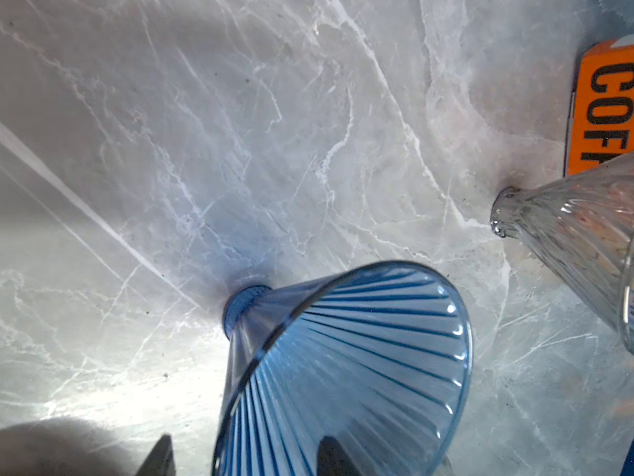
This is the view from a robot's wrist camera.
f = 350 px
### Relative to the camera, is the surface at (186,186) nearer than the surface at (489,89)? Write 1 for yes and 0 for no.
1

### What is the distance between the camera and the surface at (188,369)?
approx. 0.155 meters

### i need the depth for the surface at (525,392)
approx. 0.351 meters

### depth of the surface at (87,134)
approx. 0.114 meters

### Work out how far the surface at (327,47) is from the surface at (489,89).
approx. 0.114 meters

### Depth to the surface at (327,47), please.
approx. 0.164 meters

